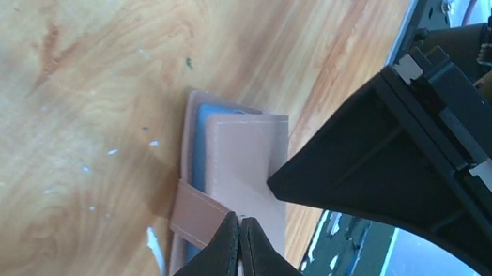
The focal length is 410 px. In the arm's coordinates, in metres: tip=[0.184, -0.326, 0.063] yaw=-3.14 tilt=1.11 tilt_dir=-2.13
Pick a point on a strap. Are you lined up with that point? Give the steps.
Strap: pixel (200, 212)
Going straight down, the gripper lands at: (153, 207)
Gap right in the picture ≈ 0.008 m
Gap up in the picture ≈ 0.000 m
Picture right, in the arm's axes = (cos(yaw), sin(yaw)) = (cos(-3.14), sin(-3.14)) = (-1.000, -0.002)
Picture up, in the arm's axes = (-sin(yaw), cos(yaw)) = (0.002, -1.000)
Move = gap right · picture right + gap up · picture up = 0.008 · (-1.000, -0.002) + 0.000 · (0.002, -1.000) = (-0.008, 0.000) m
Target = tip + move = (0.184, -0.326) + (-0.008, 0.000) = (0.176, -0.326) m
Distance to move = √((-0.008)² + 0.000²) = 0.008 m
Lined up (within 0.02 m)? 0.008 < 0.02, so yes
